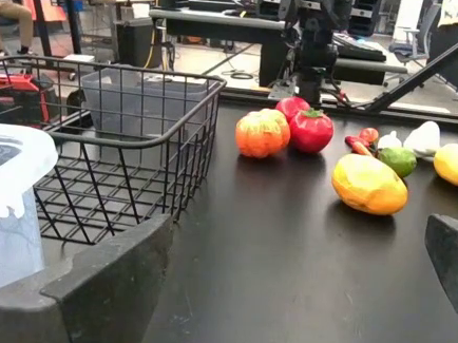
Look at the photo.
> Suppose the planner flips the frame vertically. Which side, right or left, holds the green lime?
right
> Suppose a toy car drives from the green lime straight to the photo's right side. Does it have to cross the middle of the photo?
no
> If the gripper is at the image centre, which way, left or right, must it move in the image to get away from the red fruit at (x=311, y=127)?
left
